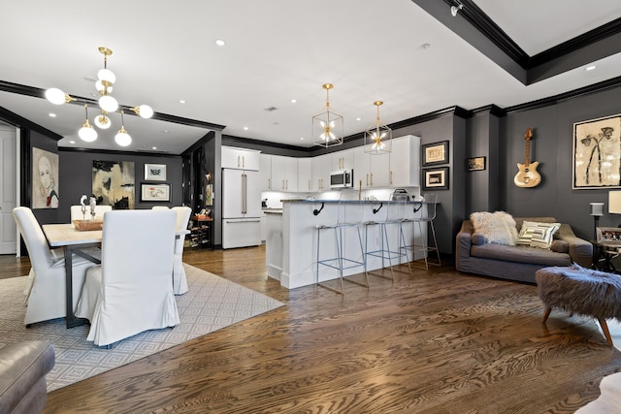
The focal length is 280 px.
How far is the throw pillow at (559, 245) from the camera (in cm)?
343.6
